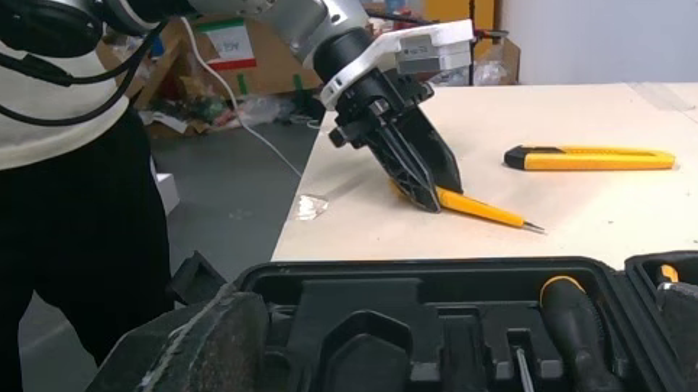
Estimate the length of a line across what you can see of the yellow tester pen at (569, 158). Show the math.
True size ≈ 14.6 cm
Endpoints: (504, 158), (674, 158)
Size in the image = 674 − 504 = 170 px
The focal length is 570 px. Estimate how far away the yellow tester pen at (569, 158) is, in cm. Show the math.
Distance from the camera = focal length × true size ÷ size in the image = 570 × 14.6 ÷ 170 = 49.0 cm
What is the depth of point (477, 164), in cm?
49.9
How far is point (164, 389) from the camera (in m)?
0.063
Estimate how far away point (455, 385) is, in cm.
24.7
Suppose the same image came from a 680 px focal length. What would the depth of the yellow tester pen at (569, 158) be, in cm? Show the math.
Distance from the camera = focal length × true size ÷ size in the image = 680 × 14.6 ÷ 170 = 58.4 cm
